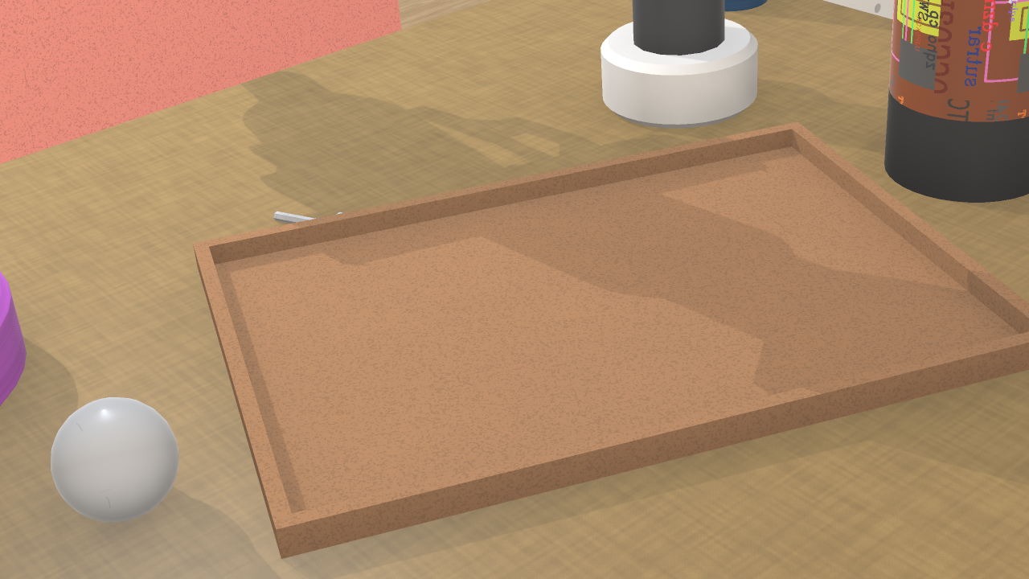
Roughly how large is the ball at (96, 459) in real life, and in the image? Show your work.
True size ≈ 4.2 cm
Edge pixels: (51, 459), (178, 459)
Apparent size = 178 - 51 = 127 px
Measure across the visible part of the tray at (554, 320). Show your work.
True size ≈ 30.1 cm
Edge pixels: (236, 401), (930, 225)
Apparent size = √((930 - 236)² + (401 - 225)²) = 716 px
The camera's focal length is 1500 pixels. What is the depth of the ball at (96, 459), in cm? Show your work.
Distance from the camera = focal length · true size / apparent size = 1500 · 4.2 / 127 = 49.6 cm
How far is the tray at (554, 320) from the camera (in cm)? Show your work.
Distance from the camera = focal length · true size / apparent size = 1500 · 30.1 / 716 = 63.1 cm
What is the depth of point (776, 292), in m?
0.619
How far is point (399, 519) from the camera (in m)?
0.504
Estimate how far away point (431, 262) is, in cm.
66.2
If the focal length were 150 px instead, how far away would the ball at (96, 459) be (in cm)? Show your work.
Distance from the camera = focal length · true size / apparent size = 150 · 4.2 / 127 = 5.0 cm
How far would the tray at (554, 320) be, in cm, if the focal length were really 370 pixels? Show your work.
Distance from the camera = focal length · true size / apparent size = 370 · 30.1 / 716 = 15.6 cm
